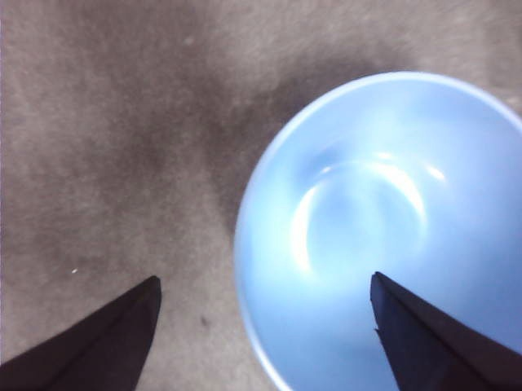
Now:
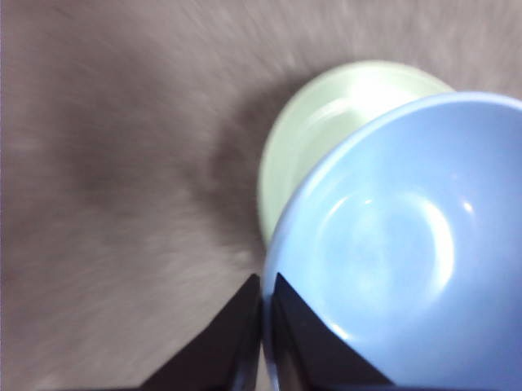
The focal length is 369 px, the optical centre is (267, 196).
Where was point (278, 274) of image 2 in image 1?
on the gripper
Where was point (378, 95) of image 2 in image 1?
out of view
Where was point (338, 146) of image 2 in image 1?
moved
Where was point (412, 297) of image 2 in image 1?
out of view
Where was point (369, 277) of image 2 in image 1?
out of view
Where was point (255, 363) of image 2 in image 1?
on the gripper
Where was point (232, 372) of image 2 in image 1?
on the gripper
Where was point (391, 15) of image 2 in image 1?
out of view
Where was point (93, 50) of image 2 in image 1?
out of view
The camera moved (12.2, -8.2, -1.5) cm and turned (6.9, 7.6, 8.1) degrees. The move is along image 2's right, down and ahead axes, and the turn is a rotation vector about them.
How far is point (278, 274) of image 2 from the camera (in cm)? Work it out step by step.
Same point in image 1: it moves with the camera, so can't triangulate
Depth by eye ≈ 12.0 cm
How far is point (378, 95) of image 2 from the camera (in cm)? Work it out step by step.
Same point in image 1: out of view, so can't triangulate
Depth by eye ≈ 28.5 cm
